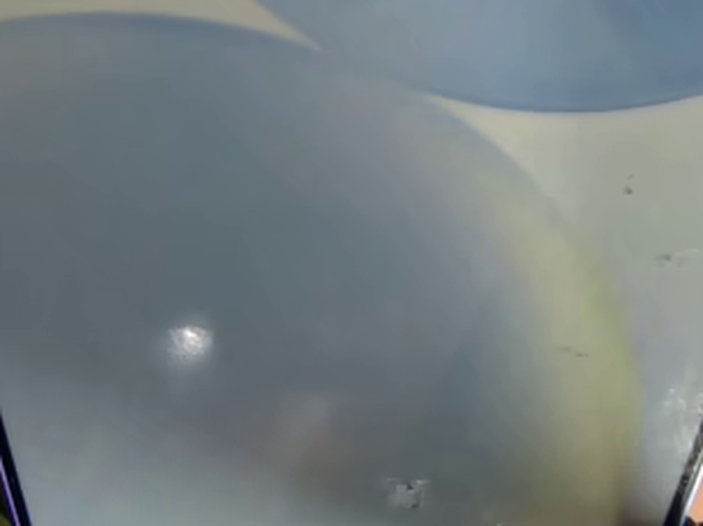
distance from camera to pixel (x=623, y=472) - 7.8 centimeters
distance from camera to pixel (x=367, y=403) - 7.3 centimeters
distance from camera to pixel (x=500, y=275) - 6.8 centimeters
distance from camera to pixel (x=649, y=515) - 8.2 centimeters
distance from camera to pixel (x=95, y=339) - 6.8 centimeters
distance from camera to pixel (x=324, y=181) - 6.3 centimeters
